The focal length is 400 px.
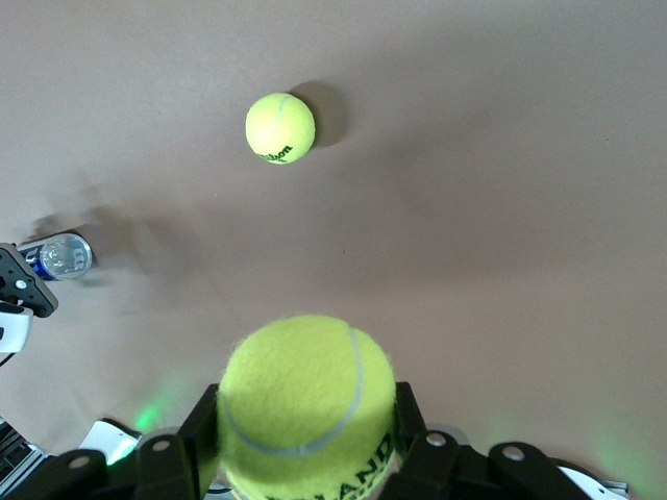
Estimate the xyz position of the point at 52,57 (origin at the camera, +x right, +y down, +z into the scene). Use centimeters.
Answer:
(-34.8, -23.8, 49.1)

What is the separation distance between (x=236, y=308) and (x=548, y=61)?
0.506m

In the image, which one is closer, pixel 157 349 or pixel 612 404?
pixel 612 404

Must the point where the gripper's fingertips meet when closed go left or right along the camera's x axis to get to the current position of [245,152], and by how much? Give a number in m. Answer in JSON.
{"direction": "left", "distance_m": 0.095}

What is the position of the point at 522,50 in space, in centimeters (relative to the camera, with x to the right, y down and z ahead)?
(15.2, -16.4, 32.6)

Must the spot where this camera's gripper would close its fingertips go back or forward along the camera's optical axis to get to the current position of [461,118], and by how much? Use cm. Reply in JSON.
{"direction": "forward", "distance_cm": 20.6}

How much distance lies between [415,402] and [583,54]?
31.9cm

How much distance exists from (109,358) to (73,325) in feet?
0.335

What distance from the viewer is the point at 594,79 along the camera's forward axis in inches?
12.59

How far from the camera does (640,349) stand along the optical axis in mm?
430

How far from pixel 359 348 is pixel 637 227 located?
35.5 centimetres

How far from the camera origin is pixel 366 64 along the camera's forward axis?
1.224 ft

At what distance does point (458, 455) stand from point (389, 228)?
363 mm

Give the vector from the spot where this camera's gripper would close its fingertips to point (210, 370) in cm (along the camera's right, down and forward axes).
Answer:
(-22.3, 16.1, 58.3)

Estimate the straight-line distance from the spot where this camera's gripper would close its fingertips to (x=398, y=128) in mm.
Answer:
302

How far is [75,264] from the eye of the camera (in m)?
0.633

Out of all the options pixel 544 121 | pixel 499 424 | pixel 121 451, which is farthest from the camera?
pixel 121 451

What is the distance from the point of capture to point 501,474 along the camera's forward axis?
0.101m

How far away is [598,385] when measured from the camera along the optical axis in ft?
1.553

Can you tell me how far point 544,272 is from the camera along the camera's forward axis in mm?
421

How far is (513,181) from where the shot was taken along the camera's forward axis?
38.3 centimetres

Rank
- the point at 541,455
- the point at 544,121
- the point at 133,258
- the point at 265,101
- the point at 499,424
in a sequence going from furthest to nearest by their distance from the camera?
the point at 133,258 > the point at 499,424 > the point at 265,101 > the point at 544,121 > the point at 541,455

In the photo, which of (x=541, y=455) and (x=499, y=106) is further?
(x=499, y=106)

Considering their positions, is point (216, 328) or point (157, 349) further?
point (157, 349)

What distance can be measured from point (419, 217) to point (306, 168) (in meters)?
0.136

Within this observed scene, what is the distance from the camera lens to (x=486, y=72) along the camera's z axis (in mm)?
343

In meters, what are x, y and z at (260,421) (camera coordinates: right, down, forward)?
(-0.023, 0.050, 0.119)
